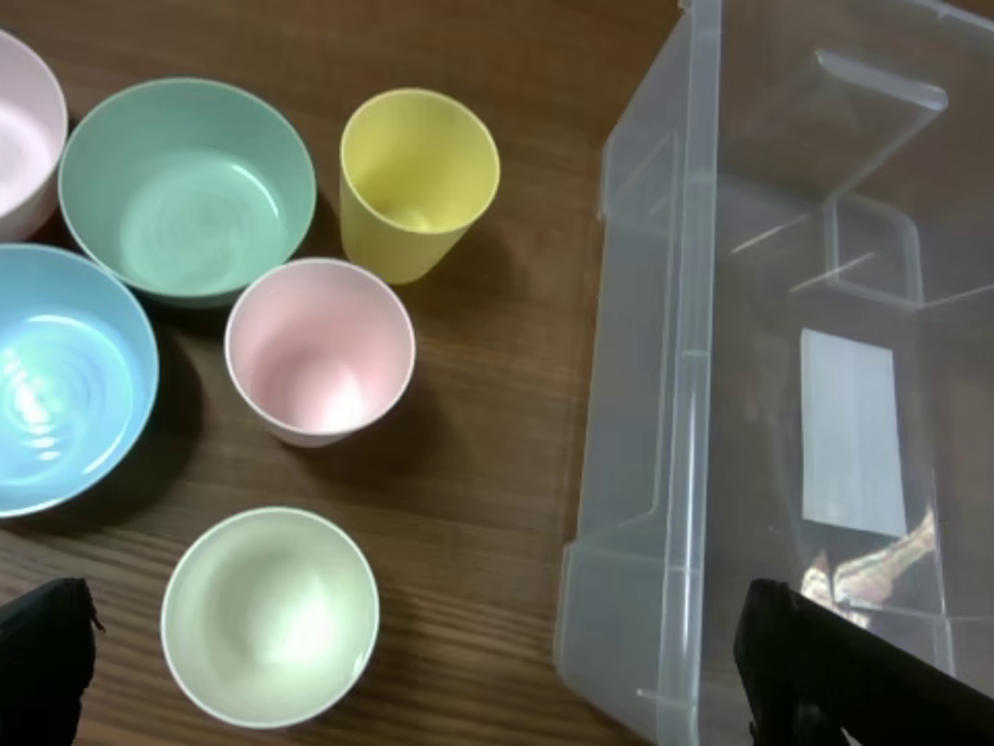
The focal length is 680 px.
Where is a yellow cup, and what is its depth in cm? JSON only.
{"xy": [421, 164], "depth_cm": 36.5}
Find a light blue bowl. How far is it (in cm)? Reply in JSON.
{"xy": [1, 363], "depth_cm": 31.9}
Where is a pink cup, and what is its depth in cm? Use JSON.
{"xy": [319, 332], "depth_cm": 33.9}
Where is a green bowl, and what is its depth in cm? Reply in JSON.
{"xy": [185, 168], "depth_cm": 37.2}
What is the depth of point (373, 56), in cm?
42.5
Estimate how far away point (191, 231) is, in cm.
36.3
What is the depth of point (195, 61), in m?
0.40
